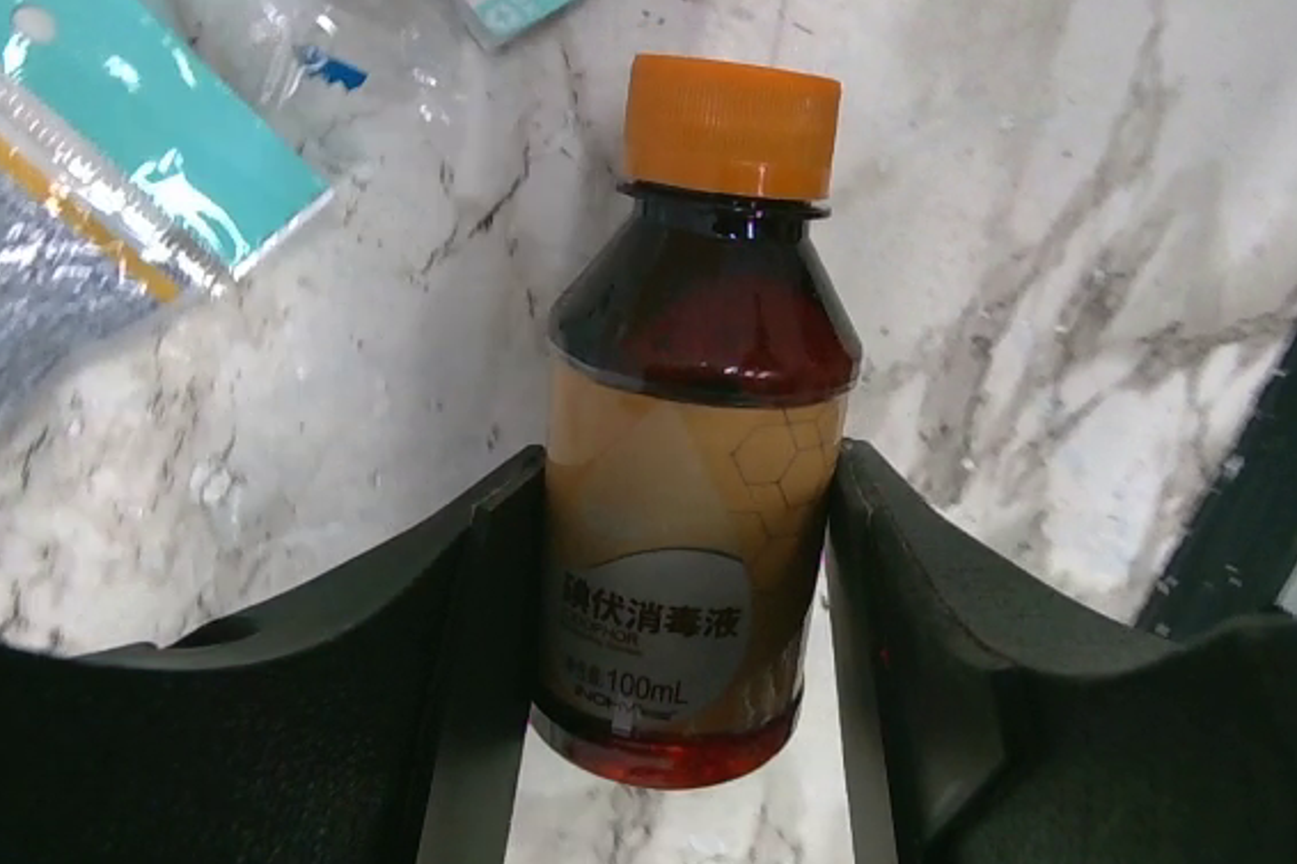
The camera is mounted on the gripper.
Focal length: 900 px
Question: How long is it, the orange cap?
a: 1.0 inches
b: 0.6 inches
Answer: a

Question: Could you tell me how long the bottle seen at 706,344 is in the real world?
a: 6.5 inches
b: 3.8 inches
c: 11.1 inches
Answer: b

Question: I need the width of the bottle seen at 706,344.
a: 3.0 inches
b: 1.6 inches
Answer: b

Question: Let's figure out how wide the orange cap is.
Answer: 0.6 inches

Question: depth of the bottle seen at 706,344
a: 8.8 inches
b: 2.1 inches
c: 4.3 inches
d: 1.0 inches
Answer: c

